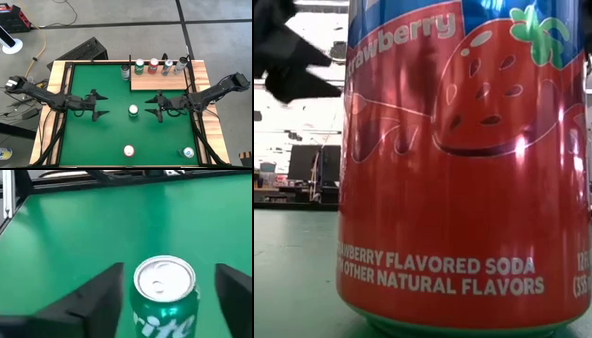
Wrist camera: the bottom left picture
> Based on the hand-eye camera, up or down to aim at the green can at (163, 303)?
down
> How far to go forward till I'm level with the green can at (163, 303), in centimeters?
4.8 cm
